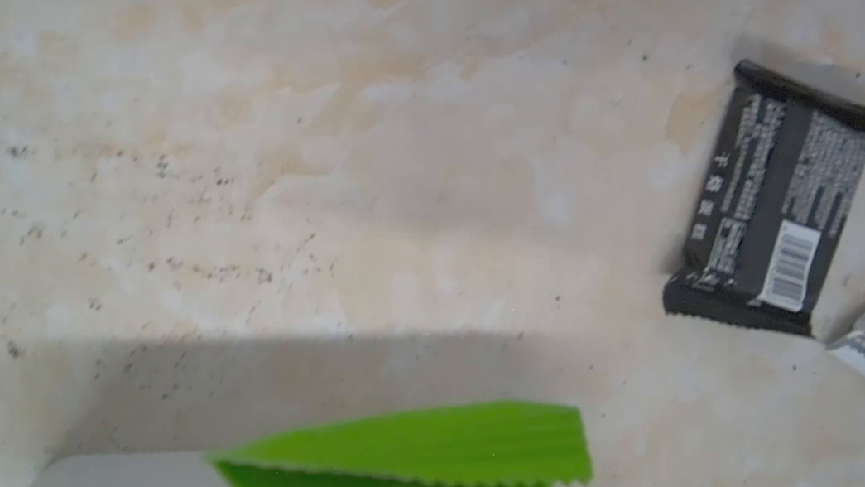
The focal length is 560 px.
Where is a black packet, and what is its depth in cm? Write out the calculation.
Position in the image: (795, 139)
Endpoints: (702, 185), (842, 230)
Size in the image = √((842 - 702)² + (230 - 185)²) = 147 px
Real size ≈ 4.6 cm
Depth = focal length × real size / size in the image = 560 × 4.6 / 147 = 17.5 cm
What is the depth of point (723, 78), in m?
0.19
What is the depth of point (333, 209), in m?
0.19
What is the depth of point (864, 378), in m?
0.21
